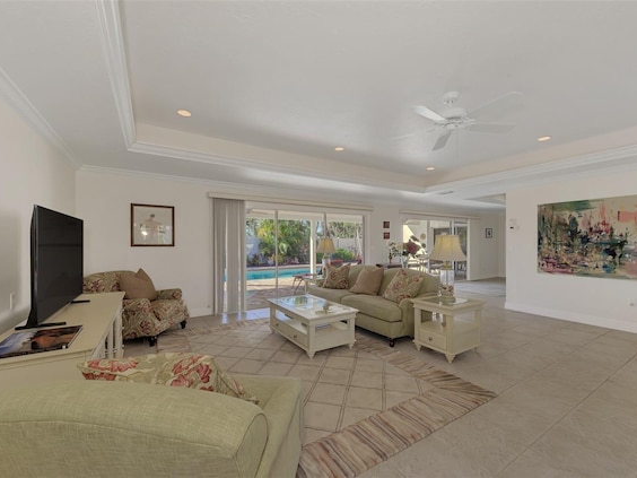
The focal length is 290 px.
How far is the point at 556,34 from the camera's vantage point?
184 centimetres

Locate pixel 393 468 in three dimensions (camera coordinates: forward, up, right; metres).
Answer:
(1.69, -1.31, 0.43)

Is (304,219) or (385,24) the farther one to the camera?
(304,219)

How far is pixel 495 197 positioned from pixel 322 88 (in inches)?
238

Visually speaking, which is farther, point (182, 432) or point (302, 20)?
point (302, 20)

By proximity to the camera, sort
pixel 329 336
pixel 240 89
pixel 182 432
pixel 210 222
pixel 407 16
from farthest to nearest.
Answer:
pixel 210 222, pixel 329 336, pixel 240 89, pixel 407 16, pixel 182 432

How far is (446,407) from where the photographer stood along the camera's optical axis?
2.27 m

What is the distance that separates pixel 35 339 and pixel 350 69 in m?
2.63

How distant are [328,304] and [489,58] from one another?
2960 millimetres

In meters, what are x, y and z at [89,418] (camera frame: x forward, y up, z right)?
(0.72, -0.44, -0.56)

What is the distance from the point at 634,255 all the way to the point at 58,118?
6.91 meters

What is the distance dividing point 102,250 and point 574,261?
23.5 feet

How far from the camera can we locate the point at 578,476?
1.63 metres

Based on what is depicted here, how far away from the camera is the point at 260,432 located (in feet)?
2.88

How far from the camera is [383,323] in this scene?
3.62 meters

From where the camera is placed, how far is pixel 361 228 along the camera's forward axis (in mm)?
7320

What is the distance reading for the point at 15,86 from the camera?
6.33 ft

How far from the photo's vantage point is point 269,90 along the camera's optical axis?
251 centimetres

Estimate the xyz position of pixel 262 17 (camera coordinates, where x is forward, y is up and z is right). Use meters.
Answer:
(1.69, 1.28, -0.32)

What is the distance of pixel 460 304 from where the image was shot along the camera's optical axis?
3.19 metres

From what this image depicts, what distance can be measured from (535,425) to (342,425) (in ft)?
4.41

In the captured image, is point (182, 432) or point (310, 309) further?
point (310, 309)

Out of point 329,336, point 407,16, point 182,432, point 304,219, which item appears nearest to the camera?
point 182,432
